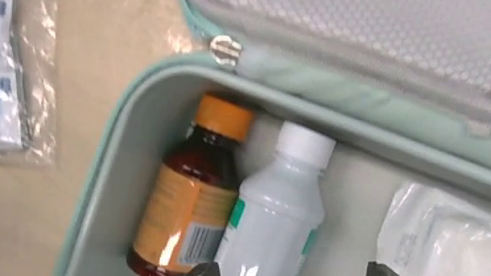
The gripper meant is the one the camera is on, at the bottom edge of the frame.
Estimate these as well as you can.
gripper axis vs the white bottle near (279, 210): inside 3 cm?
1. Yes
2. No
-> 2
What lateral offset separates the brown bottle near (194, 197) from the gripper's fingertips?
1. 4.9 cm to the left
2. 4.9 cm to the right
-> 1
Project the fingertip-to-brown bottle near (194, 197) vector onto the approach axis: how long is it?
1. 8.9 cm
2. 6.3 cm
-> 1
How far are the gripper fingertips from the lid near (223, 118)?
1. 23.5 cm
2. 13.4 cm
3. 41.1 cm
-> 2
